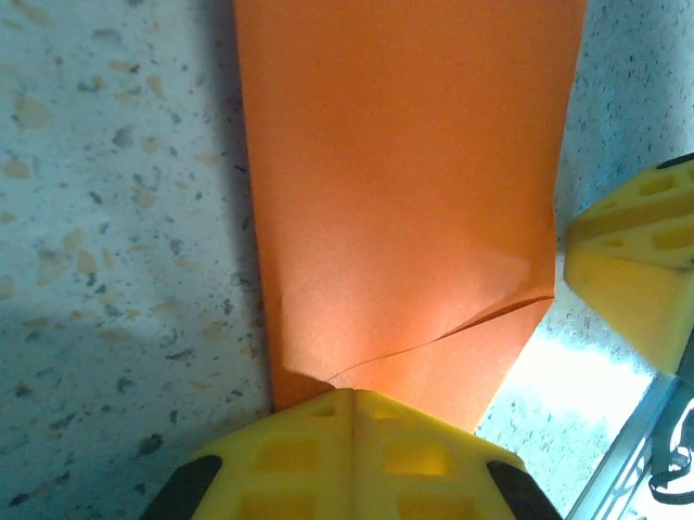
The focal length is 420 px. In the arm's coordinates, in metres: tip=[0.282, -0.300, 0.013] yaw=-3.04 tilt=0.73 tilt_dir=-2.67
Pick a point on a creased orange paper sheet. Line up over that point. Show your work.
Creased orange paper sheet: at (406, 119)
Spot straight below the gripper: (346, 409)
Gap right in the image ≈ 0.014 m
Gap up in the image ≈ 0.063 m
Image right, in the arm's axes = (cos(yaw), sin(yaw)) = (cos(-3.04), sin(-3.04)) = (-0.995, -0.101)
Image up, in the arm's axes = (-sin(yaw), cos(yaw)) = (0.101, -0.995)
Move = gap right * image right + gap up * image up = 0.014 * (-0.995, -0.101) + 0.063 * (0.101, -0.995) = (-0.008, -0.064) m
Goal = tip + move = (0.282, -0.300) + (-0.008, -0.064) = (0.274, -0.364) m
Length of the move = sqrt((-0.008)^2 + (-0.064)^2) = 0.064 m
Lined up before moving (within 0.02 m)? 0.064 >= 0.02, so no
